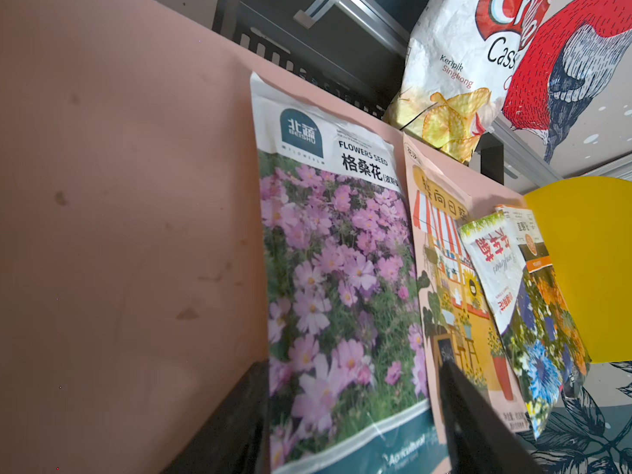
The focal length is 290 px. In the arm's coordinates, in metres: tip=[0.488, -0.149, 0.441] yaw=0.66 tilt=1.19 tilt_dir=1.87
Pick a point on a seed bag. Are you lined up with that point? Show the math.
Seed bag: at (351, 420)
Where the gripper would land if lowered straight down: (326, 377)
Gap right in the picture ~ 0.012 m
Gap up in the picture ~ -0.013 m
Picture right, in the arm's axes = (cos(yaw), sin(yaw)) = (cos(0.66), sin(0.66)) = (0.790, 0.613)
Picture up, in the arm's axes = (-sin(yaw), cos(yaw)) = (-0.613, 0.790)
Move = gap right * picture right + gap up * picture up = 0.012 * (0.790, 0.613) + (-0.013) * (-0.613, 0.790) = (0.017, -0.003) m
Target = tip + move = (0.488, -0.149) + (0.017, -0.003) = (0.505, -0.152) m
Length of the move = sqrt(0.017**2 + (-0.003)**2) = 0.017 m
Lined up (within 0.02 m)? 0.017 < 0.02, so yes
